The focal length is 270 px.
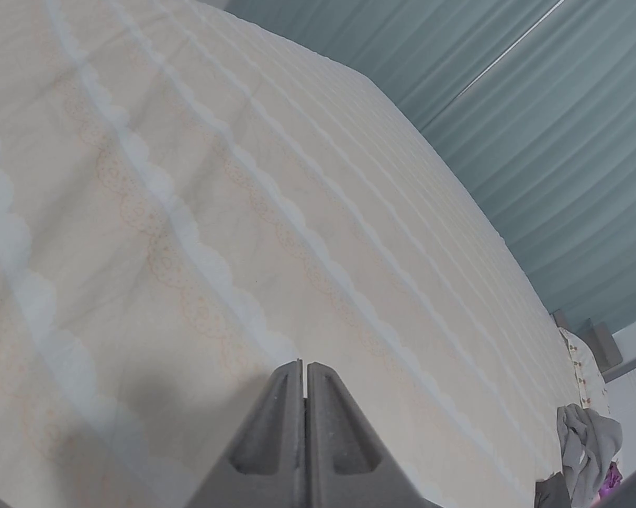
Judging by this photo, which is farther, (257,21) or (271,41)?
(257,21)

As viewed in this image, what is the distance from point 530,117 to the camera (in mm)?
1008

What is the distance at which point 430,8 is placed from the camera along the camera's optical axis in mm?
981

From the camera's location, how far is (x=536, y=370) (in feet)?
1.423

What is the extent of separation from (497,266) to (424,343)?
1.749ft

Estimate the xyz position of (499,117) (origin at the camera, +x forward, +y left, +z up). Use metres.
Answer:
(1.079, -0.889, 0.641)

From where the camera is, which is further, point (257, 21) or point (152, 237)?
point (257, 21)

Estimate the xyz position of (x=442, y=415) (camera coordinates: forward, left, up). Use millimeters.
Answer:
(187, -98, -127)

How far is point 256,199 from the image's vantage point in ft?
0.580

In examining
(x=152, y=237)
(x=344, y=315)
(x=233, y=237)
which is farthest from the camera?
(x=344, y=315)

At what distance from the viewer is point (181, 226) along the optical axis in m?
0.129

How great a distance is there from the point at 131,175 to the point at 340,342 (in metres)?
0.152

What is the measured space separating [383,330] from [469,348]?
152 millimetres

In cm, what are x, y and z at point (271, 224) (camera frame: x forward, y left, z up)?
(17.4, 3.0, 1.9)

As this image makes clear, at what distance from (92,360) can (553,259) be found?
1767 mm

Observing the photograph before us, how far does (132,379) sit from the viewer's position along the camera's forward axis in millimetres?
84

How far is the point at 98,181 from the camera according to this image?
0.107m

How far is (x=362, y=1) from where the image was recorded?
1.100 meters

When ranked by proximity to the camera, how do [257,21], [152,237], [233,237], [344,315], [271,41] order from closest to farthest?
[152,237] → [233,237] → [344,315] → [271,41] → [257,21]

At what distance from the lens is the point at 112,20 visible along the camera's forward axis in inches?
6.53

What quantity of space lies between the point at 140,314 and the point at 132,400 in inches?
1.34

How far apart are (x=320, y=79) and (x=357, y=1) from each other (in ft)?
4.021

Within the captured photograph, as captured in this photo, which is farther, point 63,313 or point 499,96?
point 499,96
